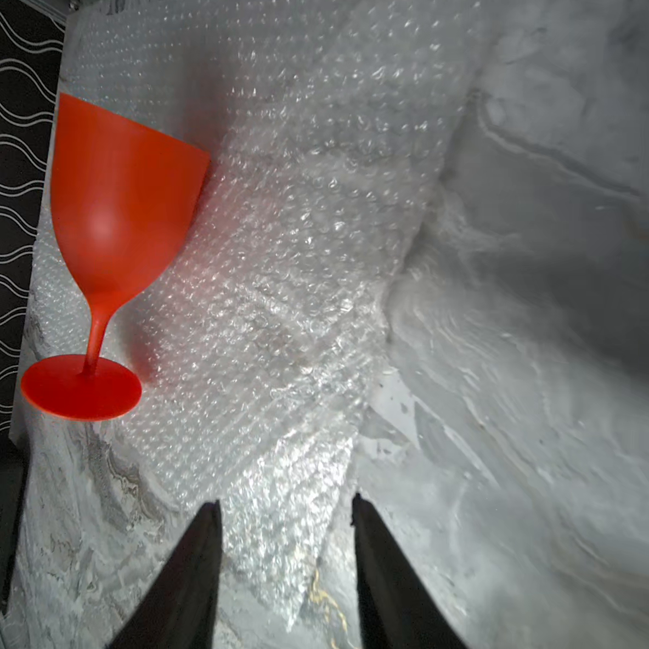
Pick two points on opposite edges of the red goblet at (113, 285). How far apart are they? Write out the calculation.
Physical span ~ 16.0 cm
Edge pixels: (96, 421), (135, 122)
Span in the image = sqrt((135 - 96)**2 + (421 - 122)**2) = 302 px
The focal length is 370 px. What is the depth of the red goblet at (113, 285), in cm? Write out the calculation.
Depth = focal length * physical span / span in the image = 370 * 16.0 / 302 = 19.6 cm
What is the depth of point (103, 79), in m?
0.337
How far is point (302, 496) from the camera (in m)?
0.186
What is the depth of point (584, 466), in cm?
12.0
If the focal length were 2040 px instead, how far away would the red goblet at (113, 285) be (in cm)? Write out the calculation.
Depth = focal length * physical span / span in the image = 2040 * 16.0 / 302 = 108.1 cm
